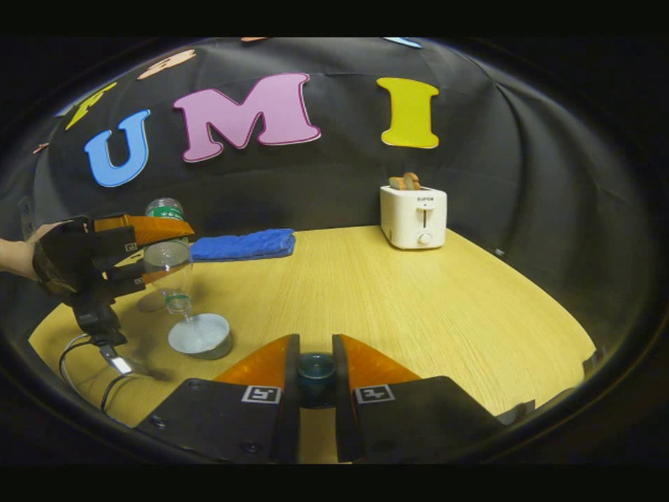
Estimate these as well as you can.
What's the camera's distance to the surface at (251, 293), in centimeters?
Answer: About 39.9cm.
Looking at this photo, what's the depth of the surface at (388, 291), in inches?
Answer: About 15.2in.
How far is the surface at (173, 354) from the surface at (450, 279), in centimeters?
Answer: About 50.3cm.
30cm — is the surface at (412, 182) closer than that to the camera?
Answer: No.
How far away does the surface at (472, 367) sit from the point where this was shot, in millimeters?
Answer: About 197mm.
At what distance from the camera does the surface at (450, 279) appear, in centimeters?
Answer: About 40.0cm.
